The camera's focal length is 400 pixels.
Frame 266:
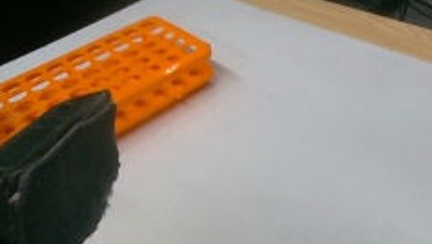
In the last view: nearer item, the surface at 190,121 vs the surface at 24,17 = surface at 190,121
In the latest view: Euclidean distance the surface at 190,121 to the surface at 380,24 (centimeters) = 29
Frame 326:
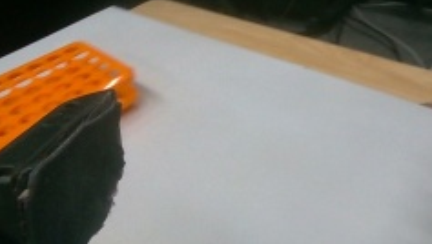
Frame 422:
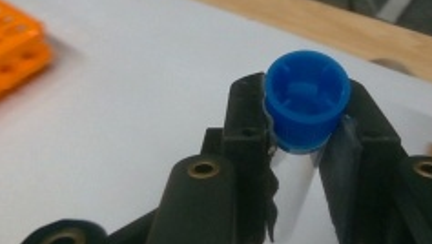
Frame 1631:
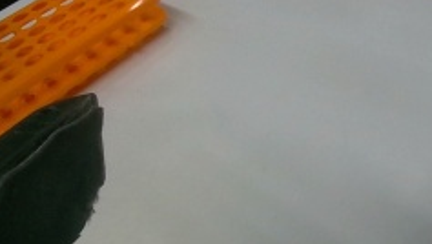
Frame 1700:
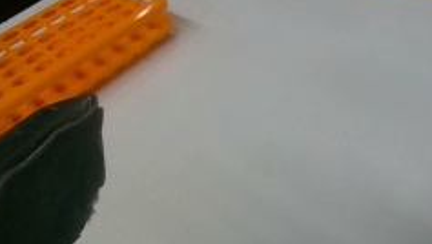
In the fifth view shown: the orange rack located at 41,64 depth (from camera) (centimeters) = 37
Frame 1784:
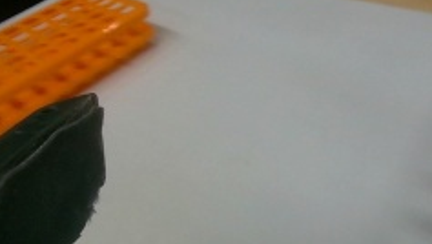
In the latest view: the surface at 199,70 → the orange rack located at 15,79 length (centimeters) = 16
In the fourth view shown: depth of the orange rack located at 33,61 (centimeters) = 36
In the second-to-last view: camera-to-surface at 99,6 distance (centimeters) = 42
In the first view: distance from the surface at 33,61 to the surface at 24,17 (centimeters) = 62
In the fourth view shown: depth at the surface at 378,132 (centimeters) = 27
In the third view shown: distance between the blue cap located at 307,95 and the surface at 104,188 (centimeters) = 24
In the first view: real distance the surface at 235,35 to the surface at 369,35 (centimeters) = 17
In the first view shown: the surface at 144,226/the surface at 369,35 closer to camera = surface at 144,226
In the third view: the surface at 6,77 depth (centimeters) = 36
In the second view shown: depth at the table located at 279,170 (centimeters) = 35
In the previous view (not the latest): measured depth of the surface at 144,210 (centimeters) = 29
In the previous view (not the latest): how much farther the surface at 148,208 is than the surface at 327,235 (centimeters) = 5
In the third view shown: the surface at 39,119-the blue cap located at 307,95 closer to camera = blue cap located at 307,95
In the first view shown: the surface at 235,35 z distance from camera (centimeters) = 51
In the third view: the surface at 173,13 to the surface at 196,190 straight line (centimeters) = 40
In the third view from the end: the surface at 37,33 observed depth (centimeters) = 40
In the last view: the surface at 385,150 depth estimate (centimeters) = 27
